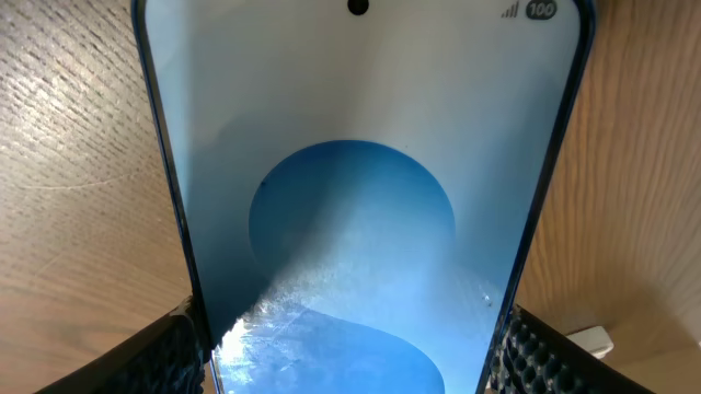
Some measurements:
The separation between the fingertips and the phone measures six centimetres.
